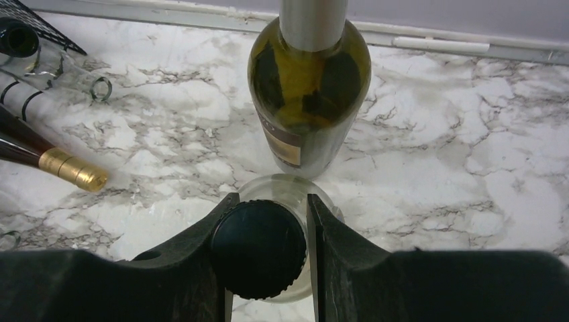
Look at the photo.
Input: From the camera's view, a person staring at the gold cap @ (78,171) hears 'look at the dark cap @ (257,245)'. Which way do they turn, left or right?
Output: Right.
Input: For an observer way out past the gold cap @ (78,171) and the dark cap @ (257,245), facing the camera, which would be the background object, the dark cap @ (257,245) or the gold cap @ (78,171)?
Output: The dark cap.
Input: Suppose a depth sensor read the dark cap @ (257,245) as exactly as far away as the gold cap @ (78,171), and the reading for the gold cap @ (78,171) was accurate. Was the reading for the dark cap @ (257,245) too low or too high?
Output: Too high.
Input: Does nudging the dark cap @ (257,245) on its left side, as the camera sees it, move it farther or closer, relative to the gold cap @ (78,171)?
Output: Farther.
